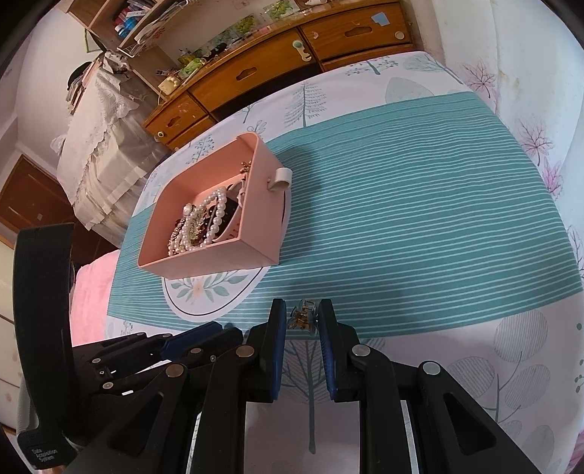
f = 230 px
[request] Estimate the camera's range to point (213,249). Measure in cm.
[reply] approx. 16.5cm
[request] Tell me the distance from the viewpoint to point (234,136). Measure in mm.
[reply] approx. 343mm
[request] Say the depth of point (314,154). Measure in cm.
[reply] approx. 22.7cm
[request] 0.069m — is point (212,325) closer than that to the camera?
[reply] no
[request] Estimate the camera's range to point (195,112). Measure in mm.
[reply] approx. 835mm
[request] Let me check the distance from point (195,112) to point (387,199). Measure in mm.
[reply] approx. 976mm
